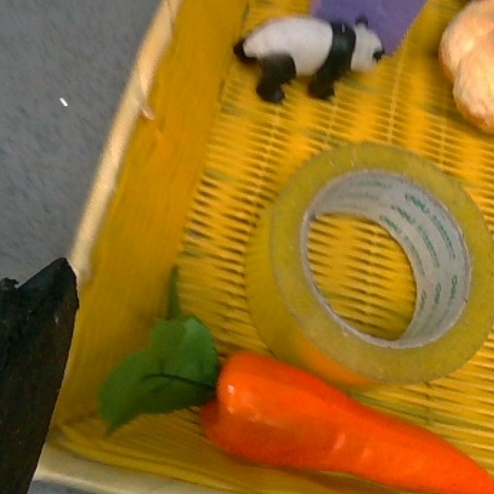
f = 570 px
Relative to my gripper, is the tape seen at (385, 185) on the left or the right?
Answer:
right
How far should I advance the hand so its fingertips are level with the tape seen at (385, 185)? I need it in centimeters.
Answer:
16.0 cm
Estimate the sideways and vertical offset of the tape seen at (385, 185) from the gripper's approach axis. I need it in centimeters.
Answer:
right by 5.3 cm / down by 7.6 cm
